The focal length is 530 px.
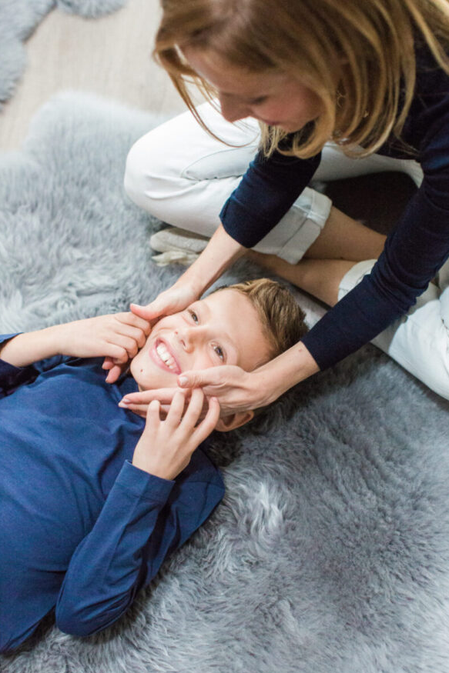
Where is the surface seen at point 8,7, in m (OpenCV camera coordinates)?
(-0.60, -0.91, 1.49)

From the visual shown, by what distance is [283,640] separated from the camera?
0.95 meters

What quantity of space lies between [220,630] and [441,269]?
82 centimetres

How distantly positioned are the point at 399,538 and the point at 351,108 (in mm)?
766

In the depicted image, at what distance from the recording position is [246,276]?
4.10ft

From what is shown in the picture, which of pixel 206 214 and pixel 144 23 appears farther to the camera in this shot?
pixel 144 23

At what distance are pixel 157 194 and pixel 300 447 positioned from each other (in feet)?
2.05

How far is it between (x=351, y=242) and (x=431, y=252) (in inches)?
15.5

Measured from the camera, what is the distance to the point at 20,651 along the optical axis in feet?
3.11

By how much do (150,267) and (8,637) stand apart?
78cm

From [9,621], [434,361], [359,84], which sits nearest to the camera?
[359,84]

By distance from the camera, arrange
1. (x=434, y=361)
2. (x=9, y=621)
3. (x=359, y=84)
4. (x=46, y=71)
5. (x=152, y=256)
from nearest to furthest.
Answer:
(x=359, y=84)
(x=9, y=621)
(x=434, y=361)
(x=152, y=256)
(x=46, y=71)

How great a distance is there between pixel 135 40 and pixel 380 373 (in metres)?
1.17

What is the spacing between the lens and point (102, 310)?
1.19 metres

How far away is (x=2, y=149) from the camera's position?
57.0 inches

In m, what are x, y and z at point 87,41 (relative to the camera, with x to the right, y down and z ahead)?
(-0.39, -0.84, 1.54)

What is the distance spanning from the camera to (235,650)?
943 millimetres

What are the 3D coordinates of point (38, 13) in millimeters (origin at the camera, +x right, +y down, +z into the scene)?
(-521, -909, 1515)

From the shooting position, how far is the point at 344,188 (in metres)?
1.33

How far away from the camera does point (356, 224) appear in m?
1.20

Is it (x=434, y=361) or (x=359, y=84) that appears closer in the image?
(x=359, y=84)

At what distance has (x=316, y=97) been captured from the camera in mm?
635

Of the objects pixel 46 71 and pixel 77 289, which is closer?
pixel 77 289
